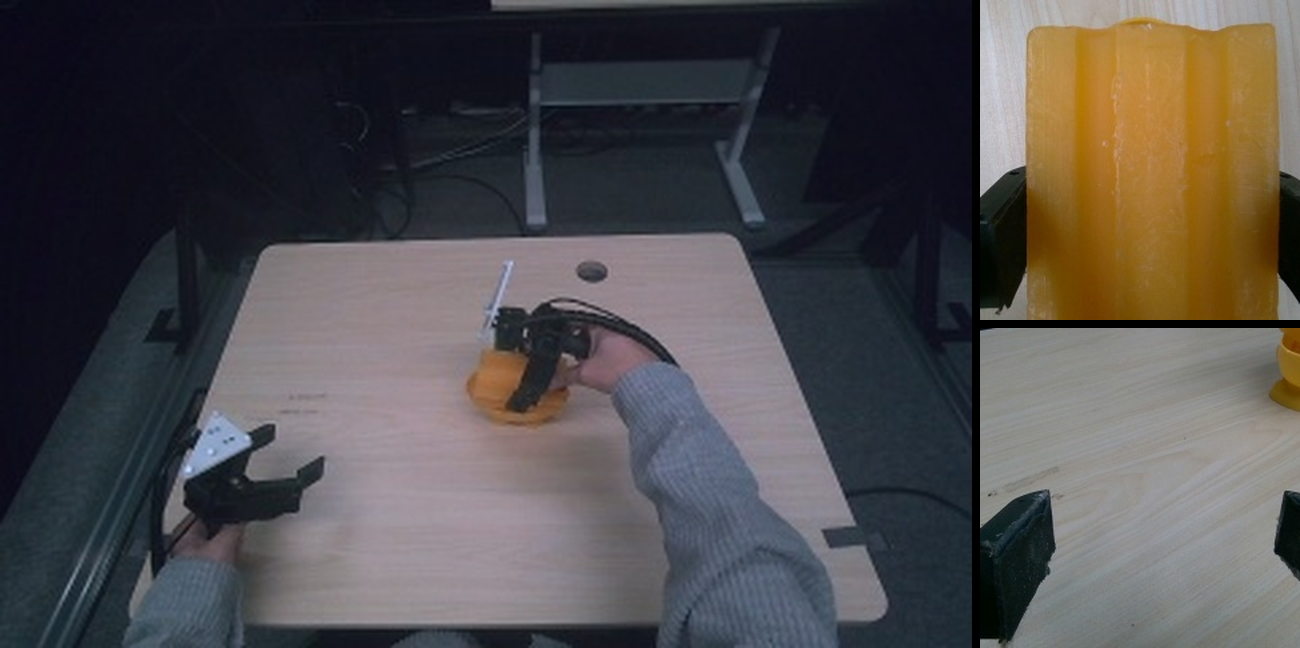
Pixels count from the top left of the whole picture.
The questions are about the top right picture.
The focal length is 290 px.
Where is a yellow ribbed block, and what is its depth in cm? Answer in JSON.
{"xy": [1151, 167], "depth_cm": 7.6}
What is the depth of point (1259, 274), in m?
0.075
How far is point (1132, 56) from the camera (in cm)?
7.6
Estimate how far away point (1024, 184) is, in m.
0.082
